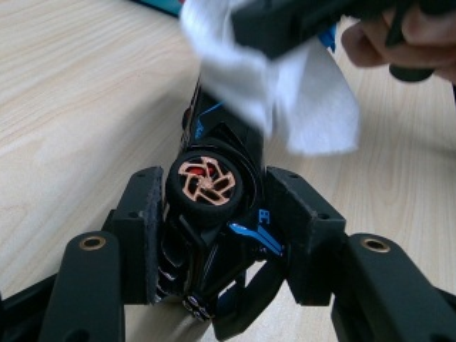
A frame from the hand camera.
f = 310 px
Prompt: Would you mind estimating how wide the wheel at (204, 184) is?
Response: 0.8 in.

